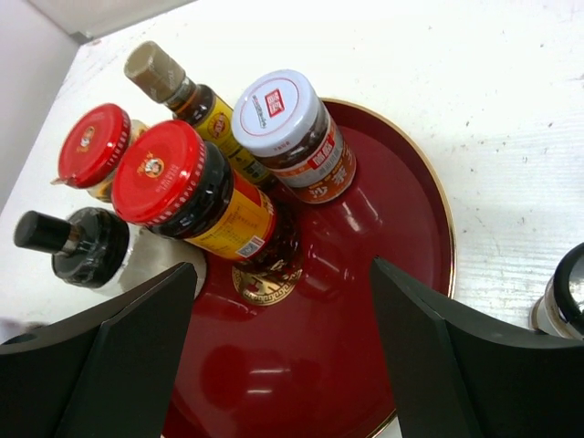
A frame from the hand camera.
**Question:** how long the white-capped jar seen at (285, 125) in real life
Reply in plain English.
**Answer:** I'd guess 10.6 centimetres.

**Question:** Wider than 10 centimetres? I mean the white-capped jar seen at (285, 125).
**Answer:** no

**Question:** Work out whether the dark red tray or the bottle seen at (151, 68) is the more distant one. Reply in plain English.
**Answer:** That's the dark red tray.

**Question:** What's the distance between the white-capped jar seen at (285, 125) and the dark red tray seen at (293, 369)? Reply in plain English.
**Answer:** Just about 17.5 centimetres.

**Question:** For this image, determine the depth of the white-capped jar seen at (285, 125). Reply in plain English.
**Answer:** About 22.4 centimetres from the camera.

